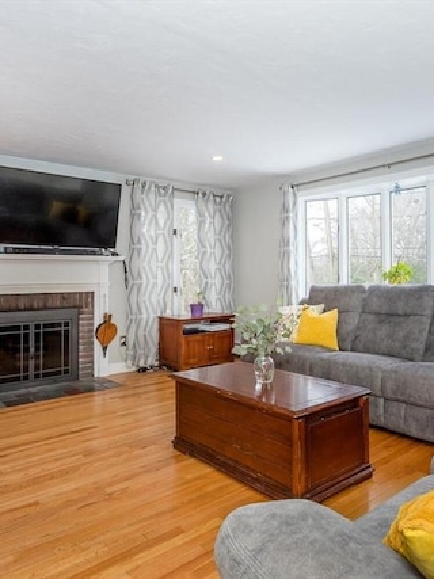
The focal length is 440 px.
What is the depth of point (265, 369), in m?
2.855
